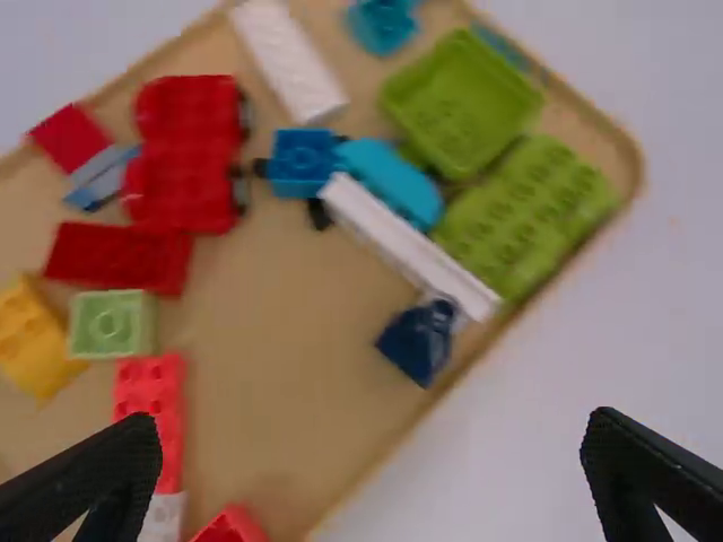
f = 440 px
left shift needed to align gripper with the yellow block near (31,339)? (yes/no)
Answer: Yes
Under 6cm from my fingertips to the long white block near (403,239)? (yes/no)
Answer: No
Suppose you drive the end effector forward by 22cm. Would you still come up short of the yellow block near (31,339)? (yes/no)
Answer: No
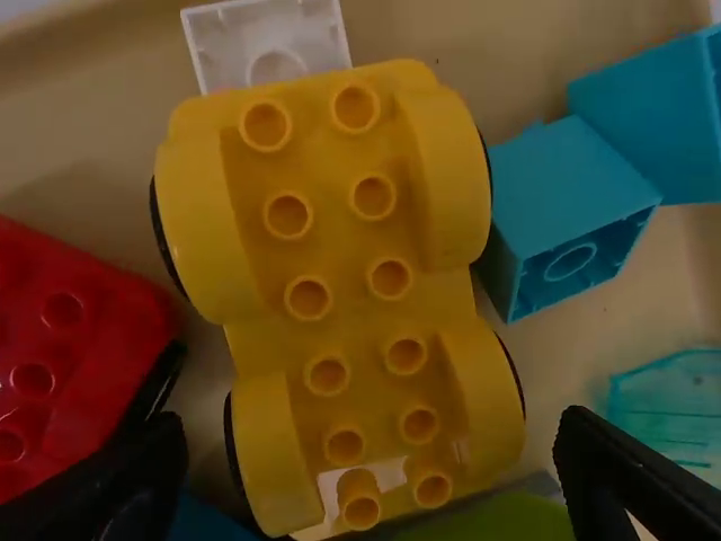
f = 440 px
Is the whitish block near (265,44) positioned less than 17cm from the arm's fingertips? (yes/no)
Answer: Yes
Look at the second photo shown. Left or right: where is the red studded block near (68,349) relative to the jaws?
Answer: Left
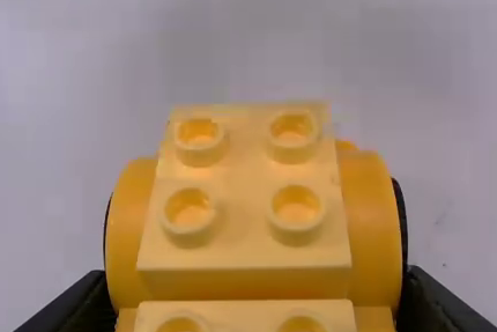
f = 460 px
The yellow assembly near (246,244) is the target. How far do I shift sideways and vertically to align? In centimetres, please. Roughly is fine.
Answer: Left: 0cm and up: 2cm
